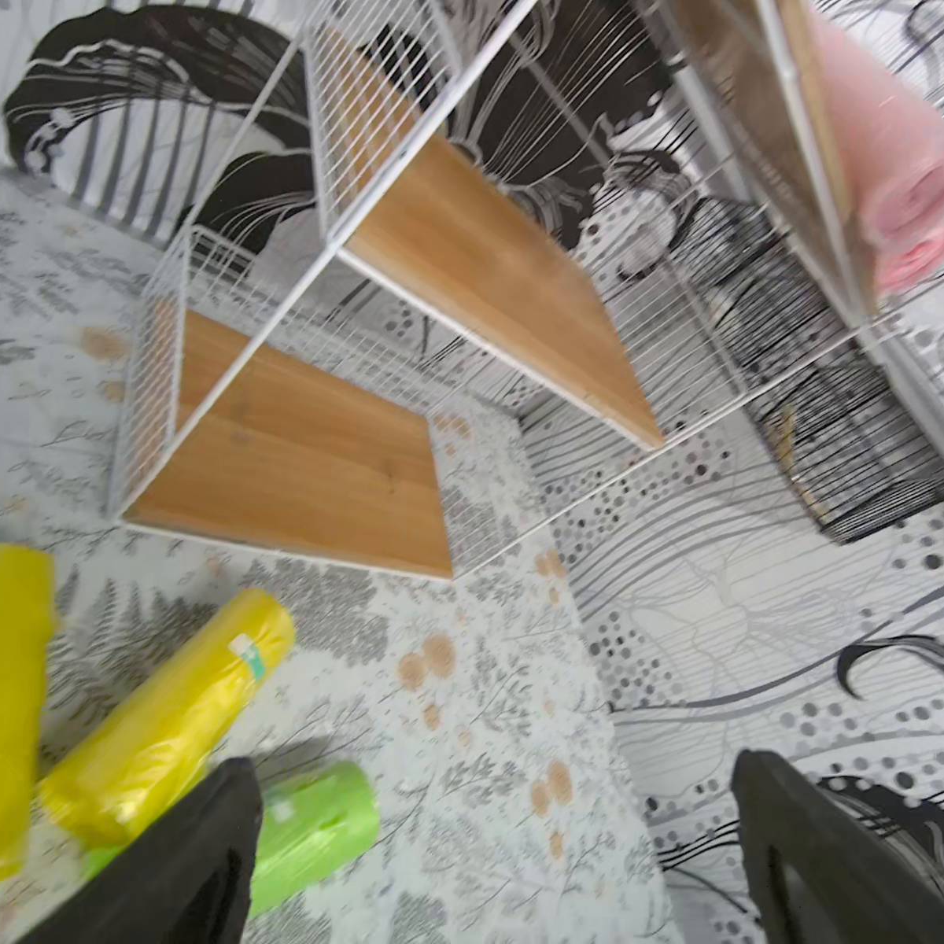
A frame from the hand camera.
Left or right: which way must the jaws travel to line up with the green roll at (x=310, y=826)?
left
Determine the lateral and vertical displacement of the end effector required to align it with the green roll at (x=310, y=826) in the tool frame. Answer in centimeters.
10.1 centimeters left, then 20.8 centimeters down
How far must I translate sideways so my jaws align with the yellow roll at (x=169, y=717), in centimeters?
16.3 centimeters left
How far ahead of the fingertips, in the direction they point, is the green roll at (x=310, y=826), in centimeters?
about 11.9 centimeters
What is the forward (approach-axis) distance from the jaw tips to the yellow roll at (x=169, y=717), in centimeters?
about 12.6 centimeters
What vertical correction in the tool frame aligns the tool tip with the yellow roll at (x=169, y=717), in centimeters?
13.6 centimeters down
